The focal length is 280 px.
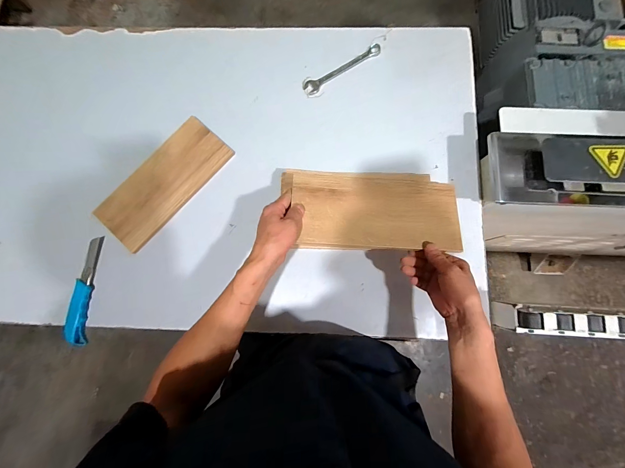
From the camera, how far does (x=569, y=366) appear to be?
54.97 inches

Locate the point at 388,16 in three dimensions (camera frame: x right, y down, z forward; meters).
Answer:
(0.516, -1.470, 1.876)

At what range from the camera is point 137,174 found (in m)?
0.61

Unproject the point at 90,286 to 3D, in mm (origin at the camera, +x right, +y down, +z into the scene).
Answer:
(-466, 110, 580)

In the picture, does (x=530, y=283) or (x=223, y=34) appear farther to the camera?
(x=530, y=283)

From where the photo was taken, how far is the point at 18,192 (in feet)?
2.17

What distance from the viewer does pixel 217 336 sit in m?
0.40

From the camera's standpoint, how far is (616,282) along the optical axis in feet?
4.84

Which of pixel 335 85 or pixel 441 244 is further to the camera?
pixel 335 85

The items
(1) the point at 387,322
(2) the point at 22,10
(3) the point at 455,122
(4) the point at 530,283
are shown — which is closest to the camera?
(1) the point at 387,322

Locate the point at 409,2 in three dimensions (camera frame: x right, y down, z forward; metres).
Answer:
(0.639, -1.528, 1.830)

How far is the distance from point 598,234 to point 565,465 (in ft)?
4.35

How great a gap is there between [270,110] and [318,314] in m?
0.48

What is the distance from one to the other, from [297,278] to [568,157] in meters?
0.53

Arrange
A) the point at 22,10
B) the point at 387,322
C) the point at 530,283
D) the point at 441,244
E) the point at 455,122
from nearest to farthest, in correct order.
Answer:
the point at 441,244 → the point at 387,322 → the point at 455,122 → the point at 530,283 → the point at 22,10

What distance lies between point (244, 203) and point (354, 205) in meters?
0.26

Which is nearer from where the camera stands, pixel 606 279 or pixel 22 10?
pixel 606 279

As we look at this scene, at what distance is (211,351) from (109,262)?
37.1 cm

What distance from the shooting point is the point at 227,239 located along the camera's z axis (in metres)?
0.61

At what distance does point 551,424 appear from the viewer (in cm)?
138.8

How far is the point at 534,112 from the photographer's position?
53.8 cm

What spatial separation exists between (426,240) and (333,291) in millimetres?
207

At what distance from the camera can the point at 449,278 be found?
42.9 cm
